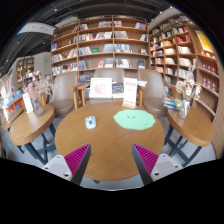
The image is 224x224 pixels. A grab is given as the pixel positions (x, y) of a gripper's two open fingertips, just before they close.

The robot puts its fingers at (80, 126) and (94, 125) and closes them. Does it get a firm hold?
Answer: No

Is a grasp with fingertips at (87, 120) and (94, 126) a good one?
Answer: No

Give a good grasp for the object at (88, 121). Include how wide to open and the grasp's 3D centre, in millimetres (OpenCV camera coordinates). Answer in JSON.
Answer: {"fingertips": [[84, 124], [97, 122]], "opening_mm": 76, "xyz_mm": [-118, 64, 471]}

